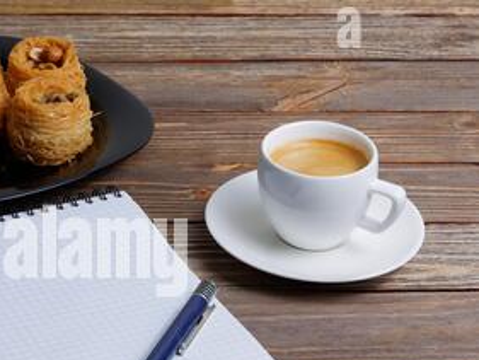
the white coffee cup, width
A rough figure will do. 7 cm
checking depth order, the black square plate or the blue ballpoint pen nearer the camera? The blue ballpoint pen
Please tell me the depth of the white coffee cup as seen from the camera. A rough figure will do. 103 cm
